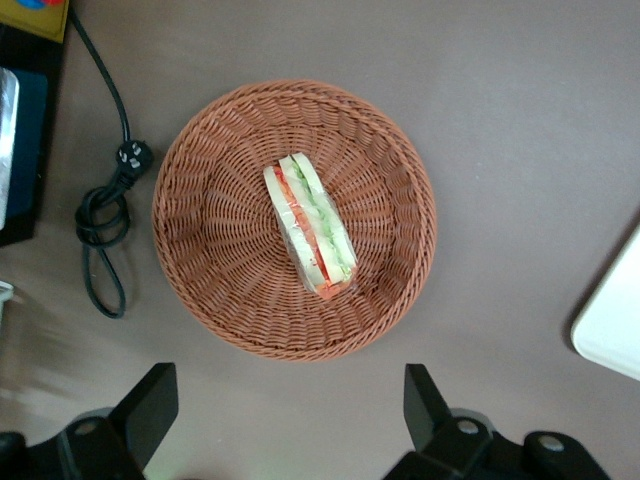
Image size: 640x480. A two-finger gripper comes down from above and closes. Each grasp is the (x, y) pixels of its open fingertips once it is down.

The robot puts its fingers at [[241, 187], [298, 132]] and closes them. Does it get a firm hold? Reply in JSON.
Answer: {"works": false, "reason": "slips"}

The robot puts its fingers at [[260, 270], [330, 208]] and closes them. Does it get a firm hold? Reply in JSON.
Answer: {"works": false, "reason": "slips"}

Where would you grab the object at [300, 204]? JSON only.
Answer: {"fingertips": [[290, 282], [367, 222]]}

